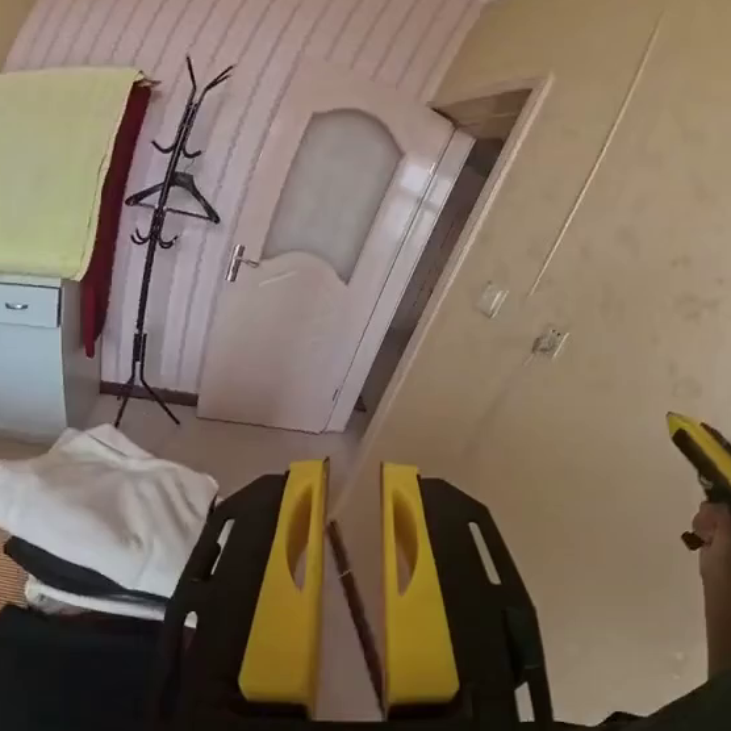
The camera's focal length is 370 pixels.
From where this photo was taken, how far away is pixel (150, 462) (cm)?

62.8 centimetres

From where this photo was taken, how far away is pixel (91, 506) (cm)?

48.1 centimetres

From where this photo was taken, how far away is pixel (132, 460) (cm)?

61.1 centimetres

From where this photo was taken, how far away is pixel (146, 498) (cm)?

56.1 centimetres

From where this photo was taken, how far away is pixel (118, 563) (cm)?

45.0 centimetres

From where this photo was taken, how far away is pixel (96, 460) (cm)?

58.0 centimetres

